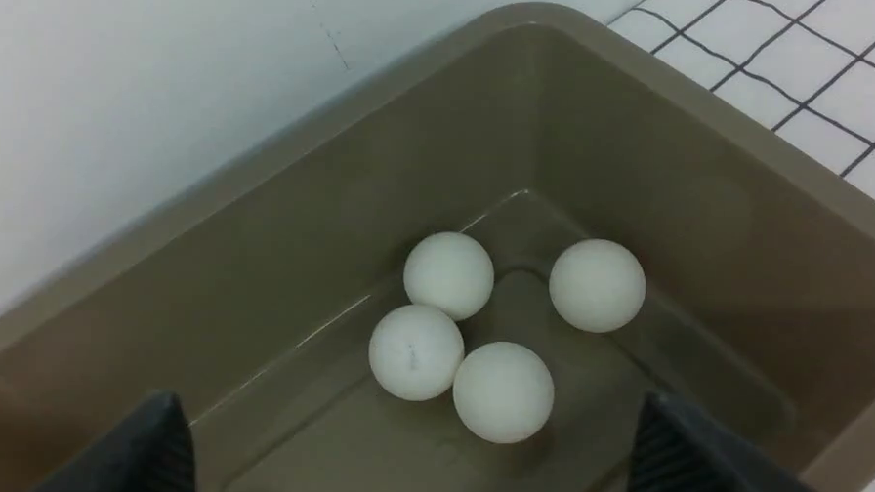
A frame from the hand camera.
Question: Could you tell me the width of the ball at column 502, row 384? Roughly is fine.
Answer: Approximately 4 centimeters.

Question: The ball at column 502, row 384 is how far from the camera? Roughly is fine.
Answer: Roughly 34 centimeters from the viewpoint.

